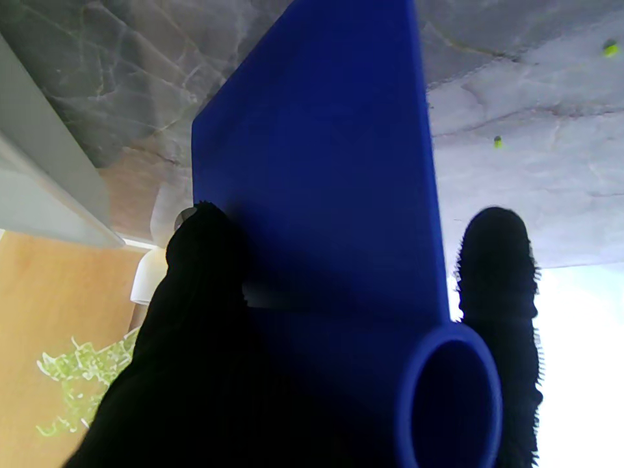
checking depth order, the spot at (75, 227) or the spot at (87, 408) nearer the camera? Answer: Closer: the spot at (75, 227)
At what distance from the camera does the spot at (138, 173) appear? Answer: Maybe 222 mm.
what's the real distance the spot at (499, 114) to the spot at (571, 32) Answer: Best guess: 35 mm.
